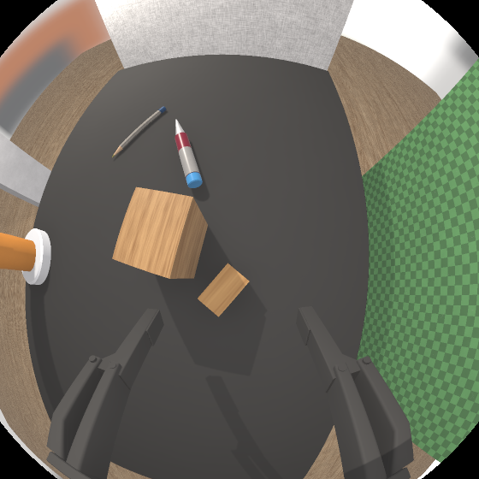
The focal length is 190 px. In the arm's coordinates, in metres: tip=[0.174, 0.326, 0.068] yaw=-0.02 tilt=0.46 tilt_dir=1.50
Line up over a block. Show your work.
Block: pixel (223, 290)
Where the gripper would land: (230, 307)
Offset right in the image ≈ -0.004 m
Offset up in the image ≈ 0.020 m
Image right, in the arm's axes = (cos(yaw), sin(yaw)) = (cos(-0.02), sin(-0.02)) = (1.000, -0.020)
Image up, in the arm's axes = (-sin(yaw), cos(yaw)) = (0.020, 1.000)
Move = offset right · image right + offset up · image up = -0.004 · (1.000, -0.020) + 0.020 · (0.020, 1.000) = (-0.004, 0.020) m
Target = tip + move = (0.174, 0.326) + (-0.004, 0.020) = (0.170, 0.346) m
Distance to move = √((-0.004)² + 0.020²) = 0.02040 m
Lined up to begin with (within 0.02 m)? 0.02040 ≥ 0.02, so no
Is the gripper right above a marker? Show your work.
Marker: pixel (187, 157)
Where the gripper would land: (230, 307)
Offset right in the image ≈ -0.044 m
Offset up in the image ≈ 0.160 m
Image right, in the arm's axes = (cos(yaw), sin(yaw)) = (cos(-0.02), sin(-0.02)) = (1.000, -0.020)
Image up, in the arm's axes = (-sin(yaw), cos(yaw)) = (0.020, 1.000)
Move = offset right · image right + offset up · image up = -0.044 · (1.000, -0.020) + 0.160 · (0.020, 1.000) = (-0.041, 0.161) m
Target = tip + move = (0.174, 0.326) + (-0.041, 0.161) = (0.133, 0.487) m
Distance to move = √((-0.041)² + 0.161²) = 0.166 m
Lined up (within 0.02 m)? 0.166 ≥ 0.02, so no
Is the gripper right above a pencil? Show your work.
Pencil: pixel (139, 129)
Where the gripper would land: (230, 307)
Offset right in the image ≈ -0.129 m
Offset up in the image ≈ 0.234 m
Image right, in the arm's axes = (cos(yaw), sin(yaw)) = (cos(-0.02), sin(-0.02)) = (1.000, -0.020)
Image up, in the arm's axes = (-sin(yaw), cos(yaw)) = (0.020, 1.000)
Move = offset right · image right + offset up · image up = -0.129 · (1.000, -0.020) + 0.234 · (0.020, 1.000) = (-0.124, 0.237) m
Target = tip + move = (0.174, 0.326) + (-0.124, 0.237) = (0.050, 0.563) m
Distance to move = √((-0.124)² + 0.237²) = 0.267 m
Lined up (within 0.02 m)? 0.267 ≥ 0.02, so no
